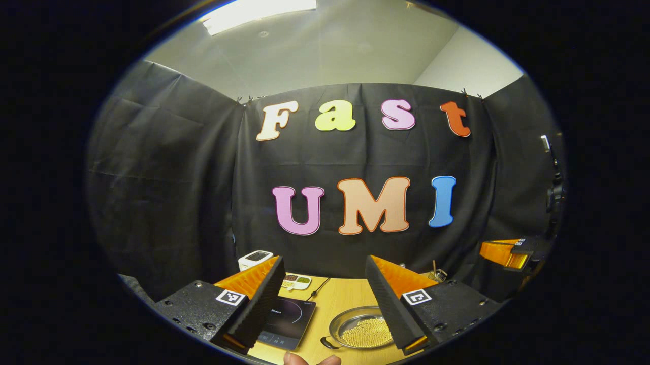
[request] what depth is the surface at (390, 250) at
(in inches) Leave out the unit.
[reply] 27.7
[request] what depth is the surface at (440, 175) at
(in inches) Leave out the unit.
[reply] 25.8
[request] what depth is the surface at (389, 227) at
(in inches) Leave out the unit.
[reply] 27.5
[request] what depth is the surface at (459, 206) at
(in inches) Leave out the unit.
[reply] 24.6
